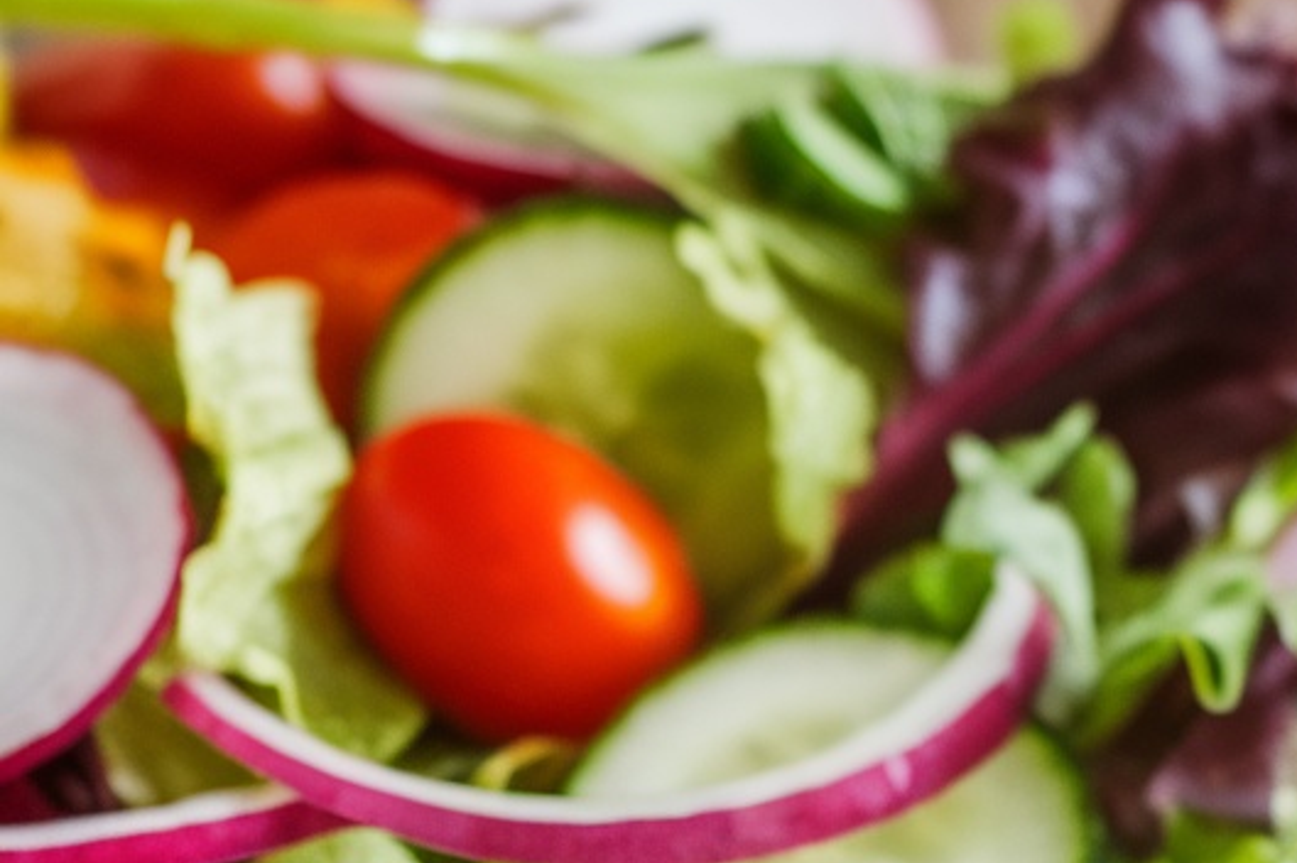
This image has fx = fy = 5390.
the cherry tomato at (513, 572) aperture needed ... 2.3 centimeters
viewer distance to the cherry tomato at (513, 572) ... 42.0 centimeters
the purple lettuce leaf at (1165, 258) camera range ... 47.4 centimeters
